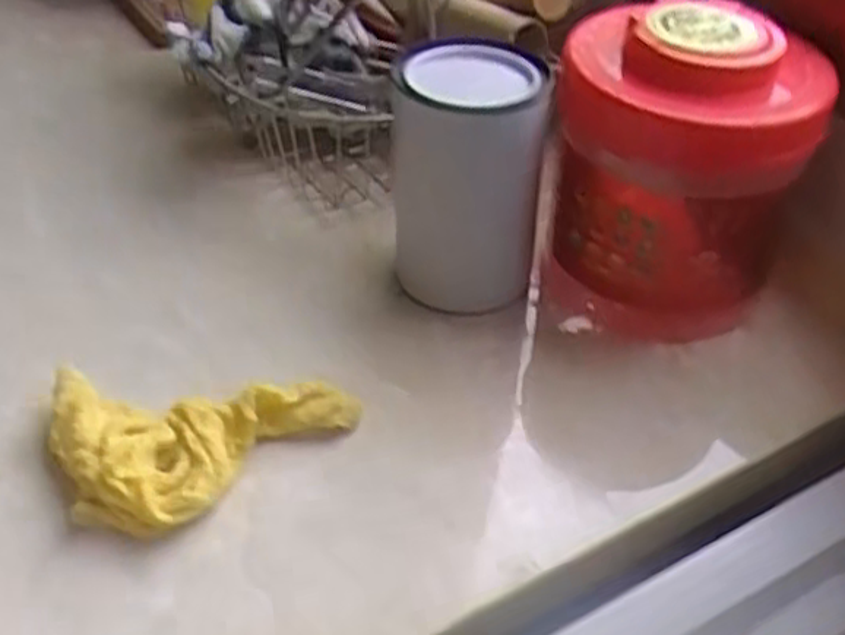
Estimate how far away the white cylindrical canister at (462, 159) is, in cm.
63.3
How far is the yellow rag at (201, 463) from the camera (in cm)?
50.2
